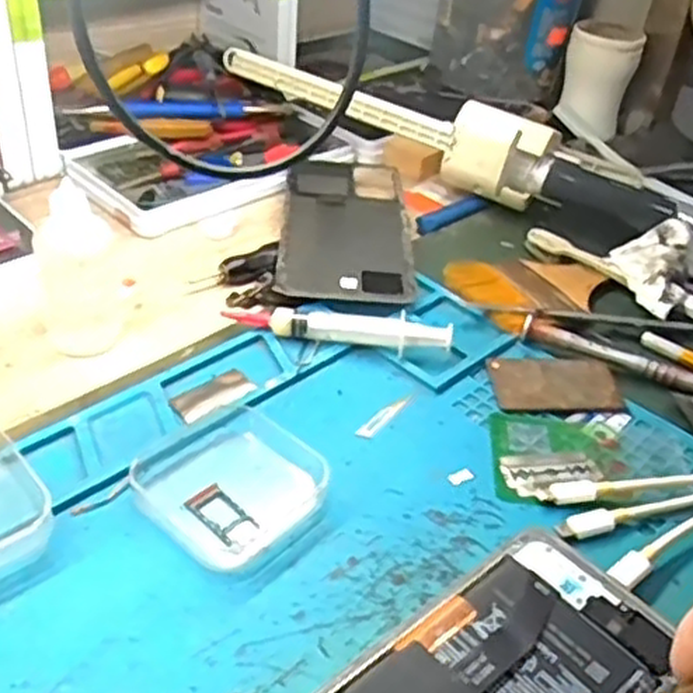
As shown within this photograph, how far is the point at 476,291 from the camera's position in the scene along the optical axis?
0.446m

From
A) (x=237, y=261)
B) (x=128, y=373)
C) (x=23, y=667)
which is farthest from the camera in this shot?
(x=237, y=261)

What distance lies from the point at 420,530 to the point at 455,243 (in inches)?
9.28

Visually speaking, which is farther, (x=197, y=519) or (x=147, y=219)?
(x=147, y=219)

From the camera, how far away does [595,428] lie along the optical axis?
377 millimetres

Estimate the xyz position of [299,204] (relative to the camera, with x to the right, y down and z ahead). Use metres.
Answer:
(-0.028, -0.086, 0.496)

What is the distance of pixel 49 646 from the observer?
271 millimetres

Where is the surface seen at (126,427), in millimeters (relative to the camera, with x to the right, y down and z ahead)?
(-93, 34, 349)

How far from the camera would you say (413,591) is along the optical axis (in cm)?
30.0

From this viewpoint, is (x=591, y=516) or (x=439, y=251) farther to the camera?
(x=439, y=251)

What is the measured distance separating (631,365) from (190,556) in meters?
0.235

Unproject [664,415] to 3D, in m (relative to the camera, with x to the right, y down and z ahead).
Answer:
(0.148, 0.032, 0.387)

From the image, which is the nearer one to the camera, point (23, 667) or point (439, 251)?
point (23, 667)

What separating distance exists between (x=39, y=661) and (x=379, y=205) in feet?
1.059

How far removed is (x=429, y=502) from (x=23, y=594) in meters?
0.155

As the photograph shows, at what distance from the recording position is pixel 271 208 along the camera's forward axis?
511 mm

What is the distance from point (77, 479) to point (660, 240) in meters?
0.347

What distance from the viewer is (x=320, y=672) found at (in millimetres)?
272

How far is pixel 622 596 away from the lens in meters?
0.295

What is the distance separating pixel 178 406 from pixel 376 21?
56.6cm

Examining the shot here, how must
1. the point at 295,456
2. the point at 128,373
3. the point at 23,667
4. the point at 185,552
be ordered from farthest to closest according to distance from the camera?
the point at 128,373 > the point at 295,456 > the point at 185,552 > the point at 23,667

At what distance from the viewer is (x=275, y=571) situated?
0.302 metres

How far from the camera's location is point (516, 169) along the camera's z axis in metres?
0.514
